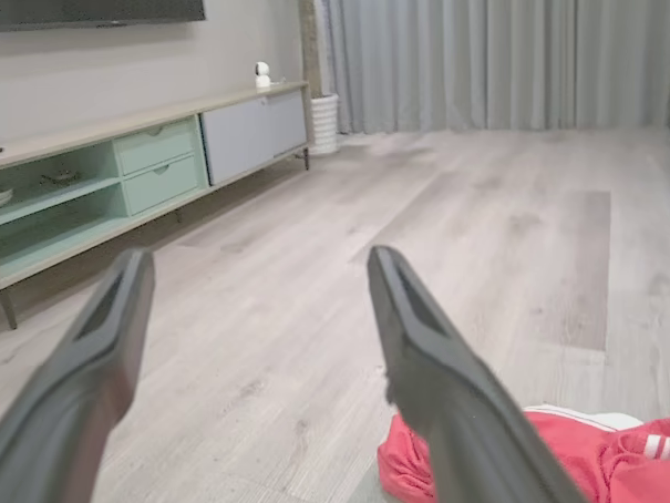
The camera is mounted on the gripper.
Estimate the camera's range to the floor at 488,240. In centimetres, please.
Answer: 188.7cm
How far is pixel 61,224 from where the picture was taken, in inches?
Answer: 73.1in
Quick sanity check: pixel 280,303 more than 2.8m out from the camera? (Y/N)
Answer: N
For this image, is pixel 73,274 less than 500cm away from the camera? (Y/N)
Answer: Y
